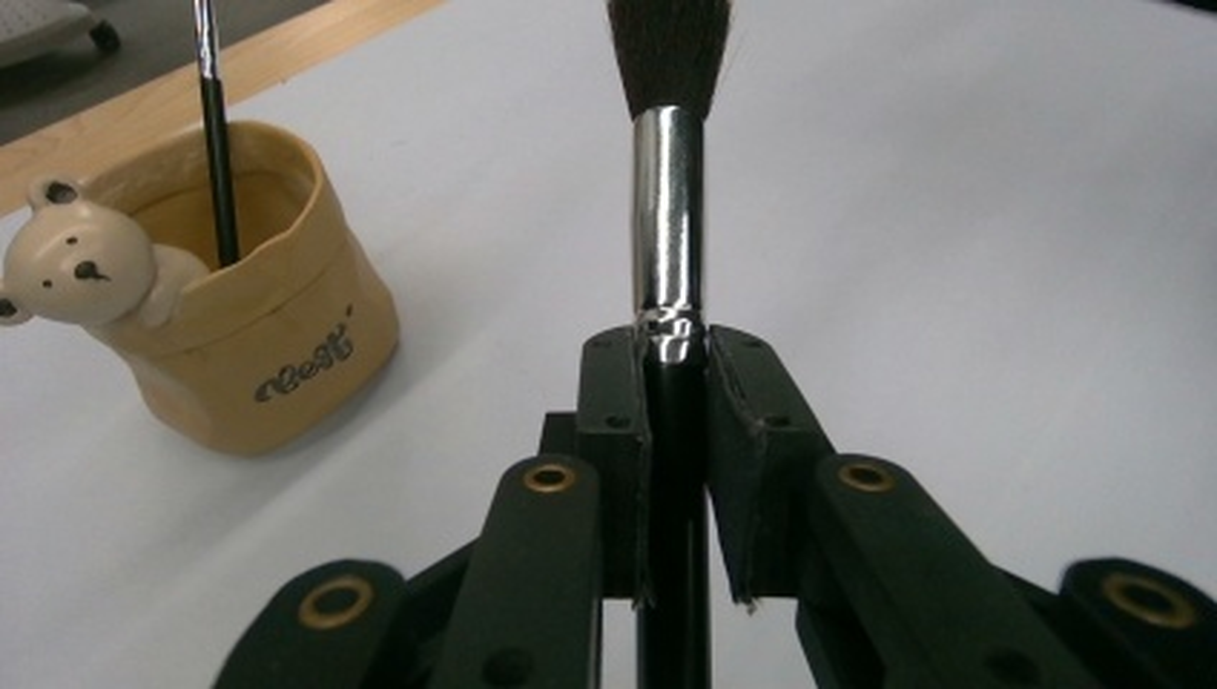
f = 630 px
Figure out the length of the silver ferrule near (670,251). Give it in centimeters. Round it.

Best guess, 4 cm.

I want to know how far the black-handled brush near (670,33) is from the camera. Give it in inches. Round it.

Roughly 4 in from the viewpoint.

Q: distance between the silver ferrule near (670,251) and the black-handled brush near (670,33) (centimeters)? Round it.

That's roughly 3 cm.

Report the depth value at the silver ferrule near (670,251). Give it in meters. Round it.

It's roughly 0.09 m from the lens.

